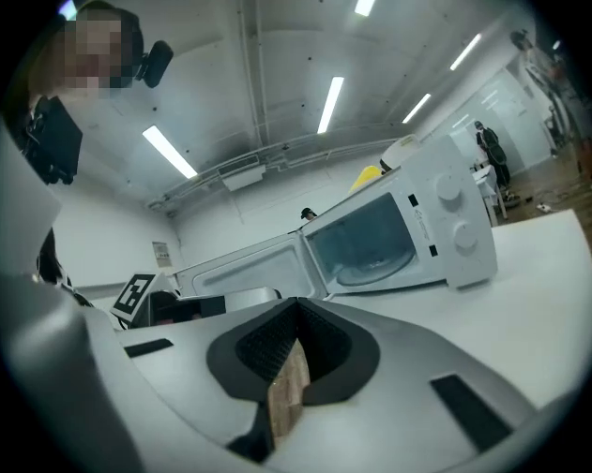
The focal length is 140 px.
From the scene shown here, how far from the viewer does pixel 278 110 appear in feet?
7.183

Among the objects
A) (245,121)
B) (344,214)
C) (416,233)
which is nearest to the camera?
(416,233)

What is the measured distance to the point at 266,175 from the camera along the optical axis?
3433mm

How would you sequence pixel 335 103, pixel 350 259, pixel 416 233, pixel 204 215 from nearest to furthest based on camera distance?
pixel 416 233
pixel 350 259
pixel 335 103
pixel 204 215

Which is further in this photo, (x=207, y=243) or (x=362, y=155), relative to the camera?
(x=362, y=155)

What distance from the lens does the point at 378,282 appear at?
0.307 meters

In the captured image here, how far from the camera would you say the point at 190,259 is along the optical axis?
119.80 inches

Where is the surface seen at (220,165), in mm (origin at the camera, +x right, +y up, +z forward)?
(-1523, 1435, 2485)

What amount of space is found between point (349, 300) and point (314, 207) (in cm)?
310.9

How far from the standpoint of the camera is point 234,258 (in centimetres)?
32.6

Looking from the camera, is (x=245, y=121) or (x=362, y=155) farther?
(x=362, y=155)

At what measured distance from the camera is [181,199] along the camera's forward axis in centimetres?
286.4

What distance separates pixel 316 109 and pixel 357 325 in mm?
3688

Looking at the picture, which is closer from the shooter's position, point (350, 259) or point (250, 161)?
point (350, 259)

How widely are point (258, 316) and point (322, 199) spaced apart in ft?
11.507

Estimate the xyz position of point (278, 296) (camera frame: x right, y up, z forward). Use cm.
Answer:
(-2.0, -6.8, 15.3)

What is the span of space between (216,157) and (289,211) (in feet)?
6.687

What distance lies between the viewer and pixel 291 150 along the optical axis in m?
3.060

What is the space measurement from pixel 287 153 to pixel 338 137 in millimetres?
1430

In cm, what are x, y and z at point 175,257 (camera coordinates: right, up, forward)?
(-293.9, -52.2, 285.7)

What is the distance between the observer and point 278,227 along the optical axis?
324.2 centimetres

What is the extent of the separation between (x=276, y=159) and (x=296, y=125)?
90.4 centimetres

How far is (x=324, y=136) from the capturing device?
116.99 inches
